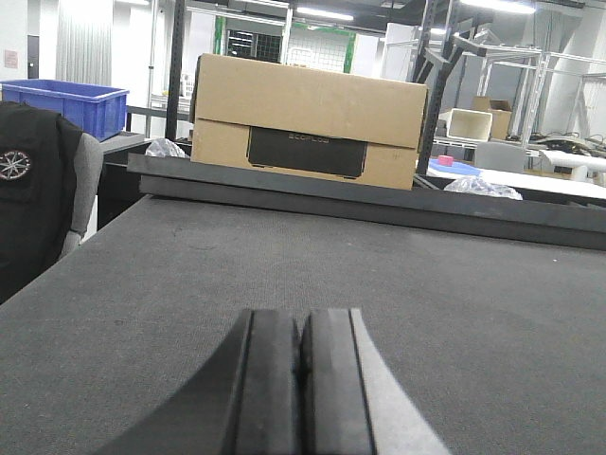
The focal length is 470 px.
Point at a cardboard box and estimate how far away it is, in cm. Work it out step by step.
Pixel: (270, 118)
Edge pixels: (196, 107), (420, 137)
Size in the image = √((420 − 196)² + (137 − 107)²) = 226 px
True size ≈ 44.6 cm
Depth = focal length × true size / size in the image = 470 × 44.6 / 226 = 92.8 cm
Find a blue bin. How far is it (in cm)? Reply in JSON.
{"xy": [96, 108], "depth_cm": 138.3}
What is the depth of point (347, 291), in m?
0.60
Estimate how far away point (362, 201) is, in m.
0.93
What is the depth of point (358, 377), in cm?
8.6
